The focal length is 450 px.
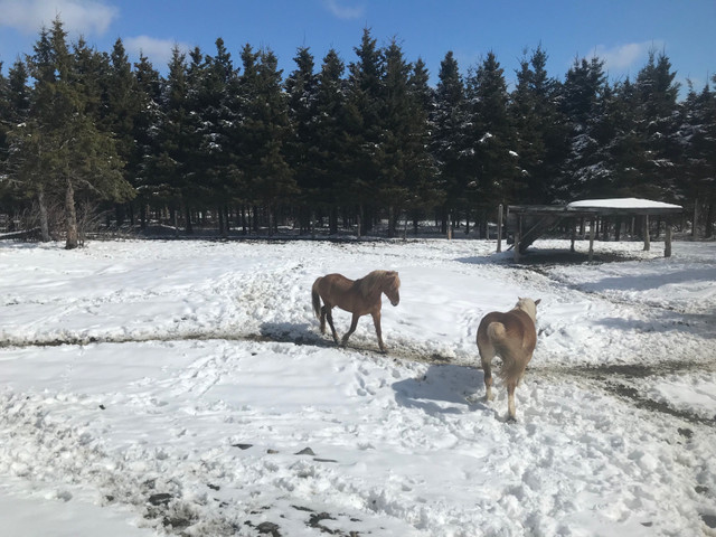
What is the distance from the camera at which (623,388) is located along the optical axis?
291 inches

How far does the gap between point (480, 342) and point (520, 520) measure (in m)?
2.87

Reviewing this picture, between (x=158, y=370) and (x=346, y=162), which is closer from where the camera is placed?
(x=158, y=370)

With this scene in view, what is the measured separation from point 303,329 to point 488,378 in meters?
5.15

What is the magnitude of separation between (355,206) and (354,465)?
37549mm

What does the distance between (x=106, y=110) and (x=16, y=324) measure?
34.8 m

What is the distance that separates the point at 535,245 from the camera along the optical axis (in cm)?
2814

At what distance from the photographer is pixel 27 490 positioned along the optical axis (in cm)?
409

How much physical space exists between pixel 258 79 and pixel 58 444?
3787 cm

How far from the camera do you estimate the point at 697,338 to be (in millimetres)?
10211

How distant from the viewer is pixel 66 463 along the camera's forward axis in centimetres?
462

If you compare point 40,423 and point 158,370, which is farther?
point 158,370

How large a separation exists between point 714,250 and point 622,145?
1228cm

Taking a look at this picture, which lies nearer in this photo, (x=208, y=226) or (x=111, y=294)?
(x=111, y=294)

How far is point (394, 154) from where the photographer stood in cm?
3388

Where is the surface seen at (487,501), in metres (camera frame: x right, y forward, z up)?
(1.20, 4.16, -2.17)

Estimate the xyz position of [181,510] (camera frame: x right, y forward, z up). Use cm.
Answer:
(-153, 389, -211)

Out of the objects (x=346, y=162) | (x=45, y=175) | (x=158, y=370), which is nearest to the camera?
(x=158, y=370)

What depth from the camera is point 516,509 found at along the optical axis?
13.3ft

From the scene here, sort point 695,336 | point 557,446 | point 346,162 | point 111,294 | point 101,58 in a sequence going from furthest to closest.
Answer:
point 101,58 > point 346,162 > point 111,294 > point 695,336 > point 557,446

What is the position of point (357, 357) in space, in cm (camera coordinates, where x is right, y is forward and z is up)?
(-1, 864, -172)

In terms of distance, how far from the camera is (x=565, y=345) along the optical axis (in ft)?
32.0

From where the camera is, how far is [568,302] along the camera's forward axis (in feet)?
43.7
